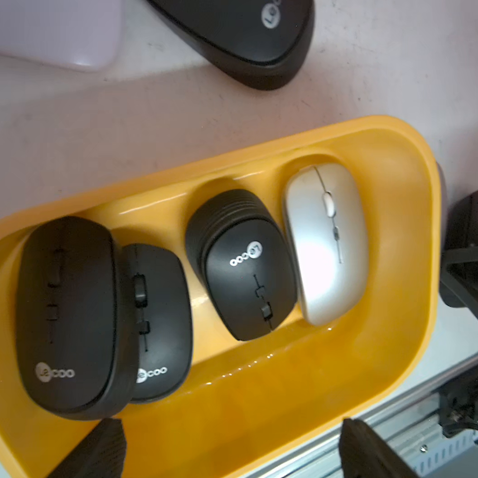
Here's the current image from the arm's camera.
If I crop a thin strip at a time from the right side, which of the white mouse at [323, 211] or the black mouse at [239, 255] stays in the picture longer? the black mouse
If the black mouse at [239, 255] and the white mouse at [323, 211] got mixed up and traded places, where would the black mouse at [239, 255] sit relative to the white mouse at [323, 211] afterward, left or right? right
